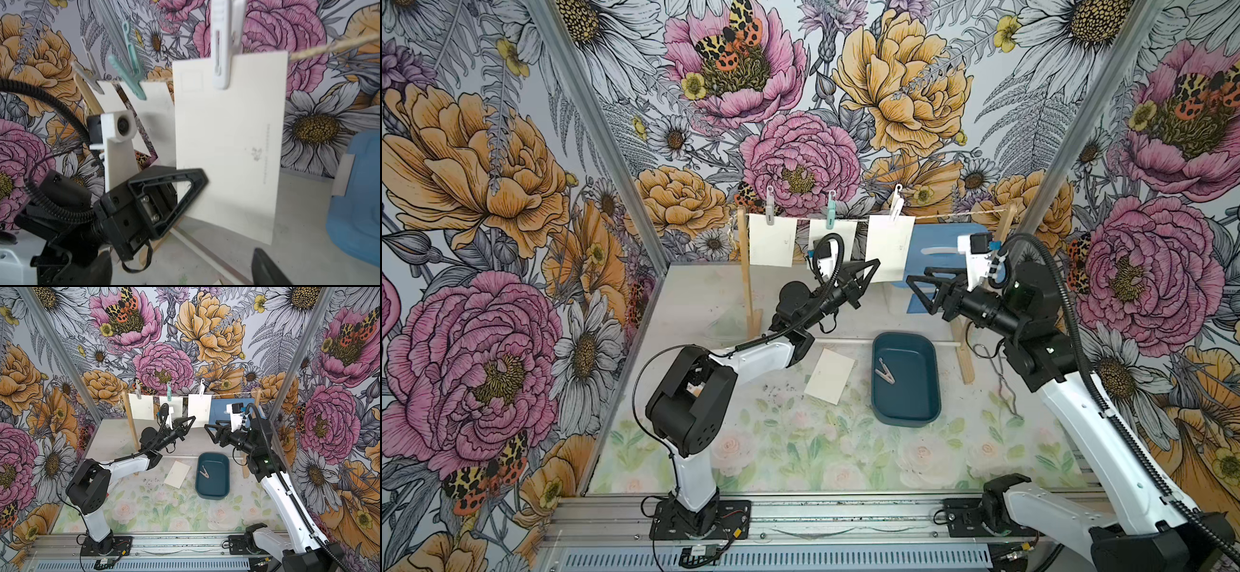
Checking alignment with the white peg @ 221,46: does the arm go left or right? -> Right
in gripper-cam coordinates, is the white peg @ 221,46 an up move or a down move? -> Up
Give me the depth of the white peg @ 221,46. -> 0.139 m
